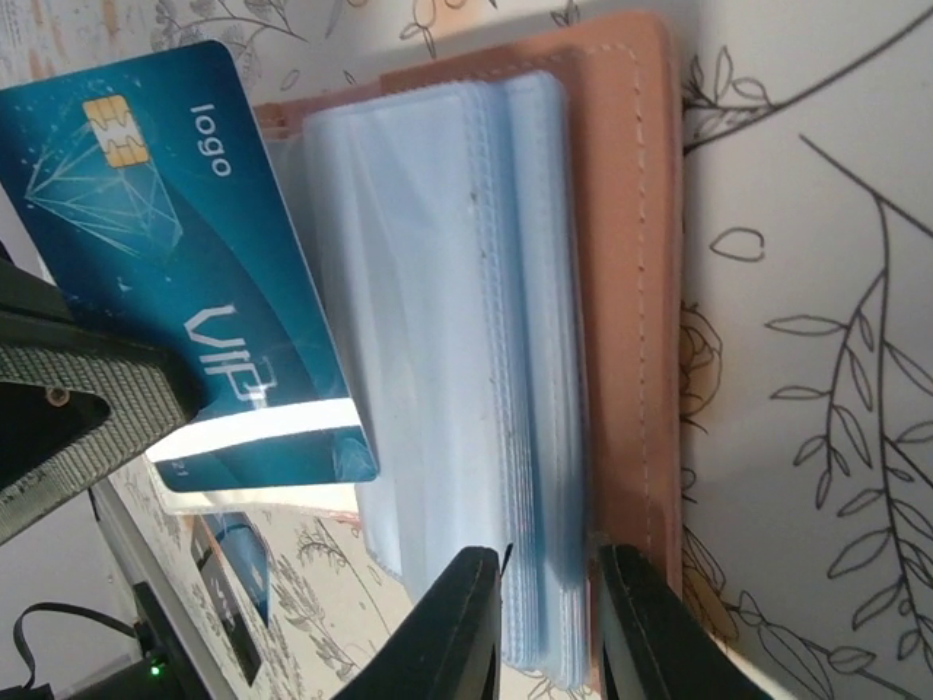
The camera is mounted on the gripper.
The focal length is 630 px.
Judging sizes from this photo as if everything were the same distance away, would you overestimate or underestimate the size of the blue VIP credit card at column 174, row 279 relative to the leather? Underestimate.
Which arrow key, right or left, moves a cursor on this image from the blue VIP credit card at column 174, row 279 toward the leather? Right.
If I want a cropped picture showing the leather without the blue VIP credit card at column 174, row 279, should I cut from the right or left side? Left.
